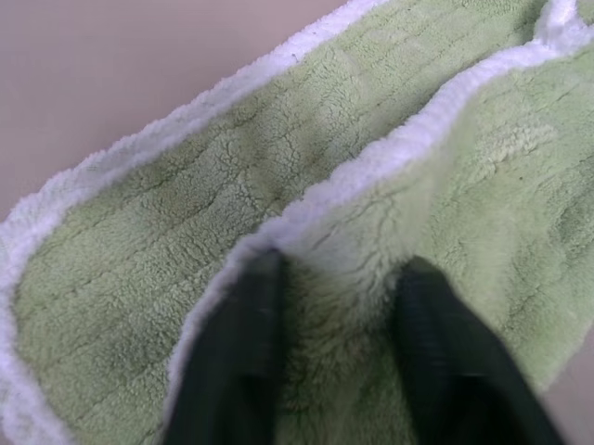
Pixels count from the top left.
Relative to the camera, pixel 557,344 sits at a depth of 0.11 m.
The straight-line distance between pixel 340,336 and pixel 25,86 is 0.12 m.
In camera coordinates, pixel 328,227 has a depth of 0.09 m.
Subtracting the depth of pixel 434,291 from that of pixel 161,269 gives 0.03 m.
